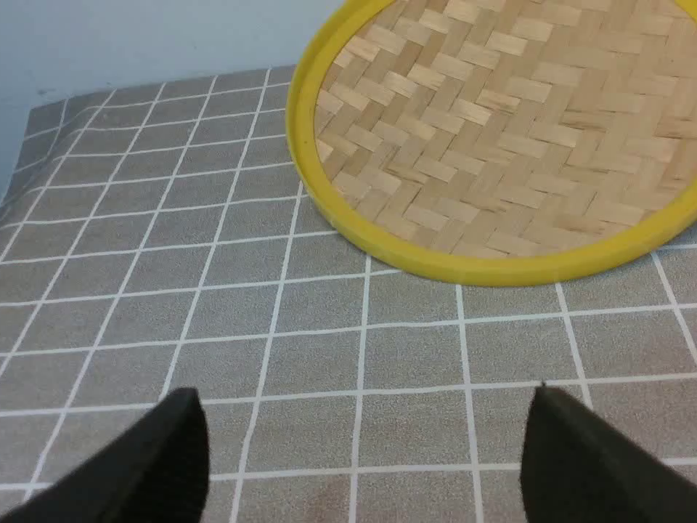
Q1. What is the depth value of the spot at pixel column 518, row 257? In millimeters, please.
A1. The spot at pixel column 518, row 257 sits about 331 mm away.

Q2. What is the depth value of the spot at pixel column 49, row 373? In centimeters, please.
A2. I'd estimate 33.0 cm.

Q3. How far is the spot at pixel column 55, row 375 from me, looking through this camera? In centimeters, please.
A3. Estimated at 32.9 cm.

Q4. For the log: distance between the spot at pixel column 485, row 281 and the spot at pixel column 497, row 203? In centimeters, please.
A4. The distance is about 5.6 cm.

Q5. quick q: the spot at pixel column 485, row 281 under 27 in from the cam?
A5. yes

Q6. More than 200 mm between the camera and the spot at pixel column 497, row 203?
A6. yes

